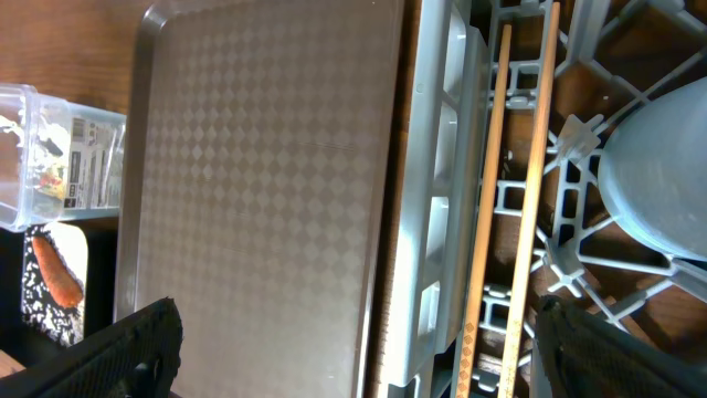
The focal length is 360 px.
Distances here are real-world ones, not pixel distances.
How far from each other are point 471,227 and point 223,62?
0.264 metres

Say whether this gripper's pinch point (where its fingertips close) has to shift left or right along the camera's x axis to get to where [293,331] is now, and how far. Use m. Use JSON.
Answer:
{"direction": "left", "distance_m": 0.046}

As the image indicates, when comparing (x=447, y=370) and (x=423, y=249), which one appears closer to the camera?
(x=423, y=249)

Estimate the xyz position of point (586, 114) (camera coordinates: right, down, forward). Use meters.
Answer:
(0.128, -0.045, 0.192)

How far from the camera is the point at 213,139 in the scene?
33.5 cm

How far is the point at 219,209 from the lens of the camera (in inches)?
13.03

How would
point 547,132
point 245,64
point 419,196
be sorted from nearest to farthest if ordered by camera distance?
point 419,196, point 547,132, point 245,64

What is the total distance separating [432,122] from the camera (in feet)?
0.465

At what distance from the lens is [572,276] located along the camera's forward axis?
0.573ft

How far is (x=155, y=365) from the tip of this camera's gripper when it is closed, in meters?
0.047

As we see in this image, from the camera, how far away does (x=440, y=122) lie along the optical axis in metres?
0.148

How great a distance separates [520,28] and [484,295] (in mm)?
155

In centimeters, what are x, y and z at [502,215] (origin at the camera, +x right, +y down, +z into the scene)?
(8.9, 1.0, 20.9)

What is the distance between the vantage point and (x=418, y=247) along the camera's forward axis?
0.461 feet

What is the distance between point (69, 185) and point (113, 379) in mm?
355

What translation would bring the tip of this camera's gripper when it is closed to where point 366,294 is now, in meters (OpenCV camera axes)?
(0.012, 0.035, 0.162)

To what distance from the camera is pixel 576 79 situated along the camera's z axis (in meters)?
0.193

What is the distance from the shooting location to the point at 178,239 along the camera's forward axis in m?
0.358

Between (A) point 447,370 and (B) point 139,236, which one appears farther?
(B) point 139,236

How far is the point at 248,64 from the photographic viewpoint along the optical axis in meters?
0.315

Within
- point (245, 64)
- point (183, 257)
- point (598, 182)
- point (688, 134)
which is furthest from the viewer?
point (183, 257)

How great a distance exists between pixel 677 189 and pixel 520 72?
0.121m

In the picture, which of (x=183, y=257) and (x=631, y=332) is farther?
(x=183, y=257)

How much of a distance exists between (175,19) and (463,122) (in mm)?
331

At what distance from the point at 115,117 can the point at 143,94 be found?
38 millimetres

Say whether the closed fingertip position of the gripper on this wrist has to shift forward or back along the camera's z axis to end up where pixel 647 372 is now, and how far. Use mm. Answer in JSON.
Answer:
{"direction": "back", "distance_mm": 36}

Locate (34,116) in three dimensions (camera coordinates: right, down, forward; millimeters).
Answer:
(-276, -70, 310)
